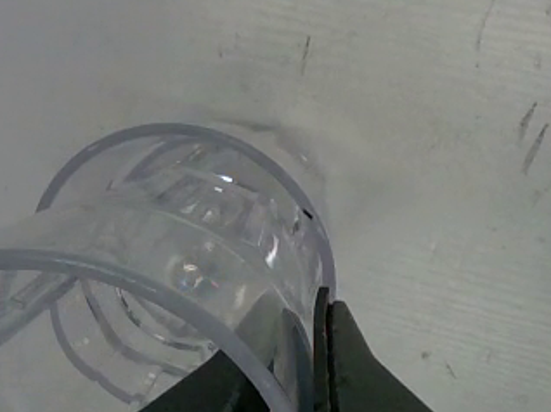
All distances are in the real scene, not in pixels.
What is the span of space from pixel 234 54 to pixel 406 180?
79 mm

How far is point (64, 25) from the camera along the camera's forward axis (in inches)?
10.35

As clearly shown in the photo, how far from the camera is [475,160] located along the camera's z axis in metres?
0.247

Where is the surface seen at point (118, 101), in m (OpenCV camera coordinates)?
(-0.059, -0.040, 0.266)

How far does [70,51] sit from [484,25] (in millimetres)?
154

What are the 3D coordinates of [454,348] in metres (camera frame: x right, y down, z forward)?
(0.072, 0.057, 0.264)

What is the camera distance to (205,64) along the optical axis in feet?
0.843

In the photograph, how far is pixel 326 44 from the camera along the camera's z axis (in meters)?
0.247

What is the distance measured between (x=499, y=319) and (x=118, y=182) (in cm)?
15.9

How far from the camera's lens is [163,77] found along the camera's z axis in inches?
10.26

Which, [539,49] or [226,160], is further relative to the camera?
[226,160]

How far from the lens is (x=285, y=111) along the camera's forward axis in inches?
10.06

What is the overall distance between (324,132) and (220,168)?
0.042 metres

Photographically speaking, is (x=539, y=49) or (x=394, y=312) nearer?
(x=539, y=49)

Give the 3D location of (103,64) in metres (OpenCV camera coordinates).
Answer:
(-0.065, -0.053, 0.264)

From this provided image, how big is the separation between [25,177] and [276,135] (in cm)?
10.4

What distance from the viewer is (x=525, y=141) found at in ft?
0.794

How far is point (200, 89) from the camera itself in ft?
0.850

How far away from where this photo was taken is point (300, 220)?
26.2cm

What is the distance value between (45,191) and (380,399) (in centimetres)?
21.6
